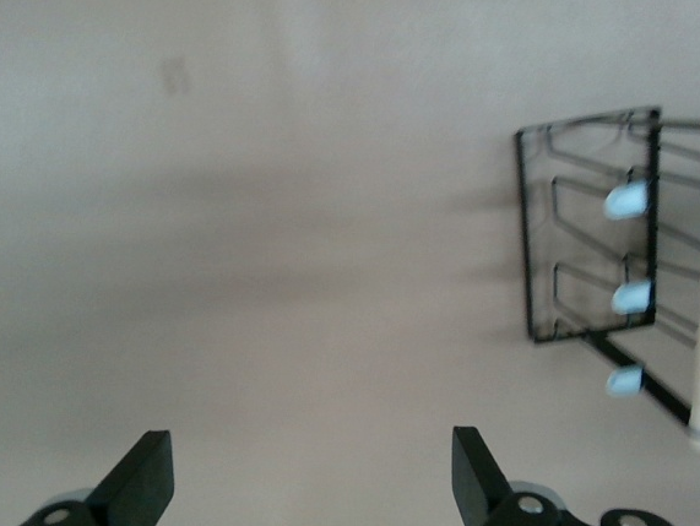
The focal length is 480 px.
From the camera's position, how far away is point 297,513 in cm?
58.6

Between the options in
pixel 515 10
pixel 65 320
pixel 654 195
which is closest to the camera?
pixel 515 10

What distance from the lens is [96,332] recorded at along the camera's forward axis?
502 mm

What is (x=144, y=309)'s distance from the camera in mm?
495

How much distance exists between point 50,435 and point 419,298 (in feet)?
1.48

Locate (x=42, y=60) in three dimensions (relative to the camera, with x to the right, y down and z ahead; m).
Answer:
(-0.275, -0.181, 0.416)

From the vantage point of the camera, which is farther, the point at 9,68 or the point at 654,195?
the point at 654,195

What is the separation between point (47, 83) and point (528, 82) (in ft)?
1.44

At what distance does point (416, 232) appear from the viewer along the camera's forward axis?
476mm

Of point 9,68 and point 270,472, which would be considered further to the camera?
point 270,472

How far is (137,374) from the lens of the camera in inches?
20.46

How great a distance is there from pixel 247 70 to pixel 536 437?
1.662 feet

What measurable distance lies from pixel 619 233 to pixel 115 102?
1.654ft

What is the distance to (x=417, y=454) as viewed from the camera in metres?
0.56

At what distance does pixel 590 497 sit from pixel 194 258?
552mm

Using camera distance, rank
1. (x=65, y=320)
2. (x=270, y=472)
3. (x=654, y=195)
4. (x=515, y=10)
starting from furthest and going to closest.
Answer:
(x=270, y=472) → (x=65, y=320) → (x=654, y=195) → (x=515, y=10)

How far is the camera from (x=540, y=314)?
1.664ft

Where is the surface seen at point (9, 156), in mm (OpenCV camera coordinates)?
(-324, -101, 442)

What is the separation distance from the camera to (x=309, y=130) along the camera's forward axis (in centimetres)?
44.1

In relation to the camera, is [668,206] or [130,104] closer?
[130,104]

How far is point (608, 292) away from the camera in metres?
0.50

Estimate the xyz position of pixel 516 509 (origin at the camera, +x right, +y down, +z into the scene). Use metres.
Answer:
(0.036, 0.054, 0.103)

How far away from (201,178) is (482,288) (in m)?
0.30
